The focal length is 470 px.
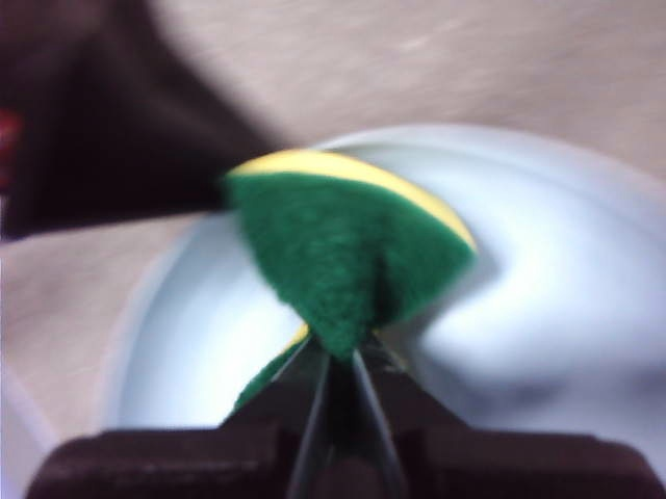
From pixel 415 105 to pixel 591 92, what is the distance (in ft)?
0.451

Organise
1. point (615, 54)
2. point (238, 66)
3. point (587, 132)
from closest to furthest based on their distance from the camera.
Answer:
point (587, 132), point (615, 54), point (238, 66)

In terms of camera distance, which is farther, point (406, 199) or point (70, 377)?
point (70, 377)

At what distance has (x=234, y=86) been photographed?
44.5 centimetres

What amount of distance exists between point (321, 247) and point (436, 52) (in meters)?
0.320

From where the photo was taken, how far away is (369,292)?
0.505 ft

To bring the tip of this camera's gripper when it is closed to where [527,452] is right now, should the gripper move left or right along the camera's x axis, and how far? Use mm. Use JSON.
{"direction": "right", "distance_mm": 22}

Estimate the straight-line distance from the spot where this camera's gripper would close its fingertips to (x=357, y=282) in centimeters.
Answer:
2.5

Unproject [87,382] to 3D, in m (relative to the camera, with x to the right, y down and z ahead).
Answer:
(-0.176, 0.093, 0.327)

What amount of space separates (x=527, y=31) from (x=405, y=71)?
0.111 meters

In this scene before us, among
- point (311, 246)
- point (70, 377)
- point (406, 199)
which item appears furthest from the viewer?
point (70, 377)

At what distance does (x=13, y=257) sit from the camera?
1.290 ft

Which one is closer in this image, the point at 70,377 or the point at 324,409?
the point at 324,409

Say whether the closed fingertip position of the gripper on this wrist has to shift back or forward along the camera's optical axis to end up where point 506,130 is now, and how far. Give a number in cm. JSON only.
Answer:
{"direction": "forward", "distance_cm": 23.8}

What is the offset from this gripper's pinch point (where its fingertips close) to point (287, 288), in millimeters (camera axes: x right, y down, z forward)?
(-18, -12, 25)

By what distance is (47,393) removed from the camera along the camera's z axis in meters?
0.330

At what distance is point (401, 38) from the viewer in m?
0.436

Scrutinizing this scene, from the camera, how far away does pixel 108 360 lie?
0.331 metres

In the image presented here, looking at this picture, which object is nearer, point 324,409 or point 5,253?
point 324,409

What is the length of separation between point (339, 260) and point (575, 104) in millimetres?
303

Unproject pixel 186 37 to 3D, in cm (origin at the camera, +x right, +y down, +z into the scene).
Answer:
(-16.0, -21.8, 48.9)

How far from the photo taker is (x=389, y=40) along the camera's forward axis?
439 mm

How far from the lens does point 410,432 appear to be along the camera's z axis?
0.233 ft

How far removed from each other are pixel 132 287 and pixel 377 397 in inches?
12.43

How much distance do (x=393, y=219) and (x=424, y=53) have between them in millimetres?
283

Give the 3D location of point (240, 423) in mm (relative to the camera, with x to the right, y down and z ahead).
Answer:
(-17, 30, 80)

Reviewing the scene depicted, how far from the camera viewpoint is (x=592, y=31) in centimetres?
40.2
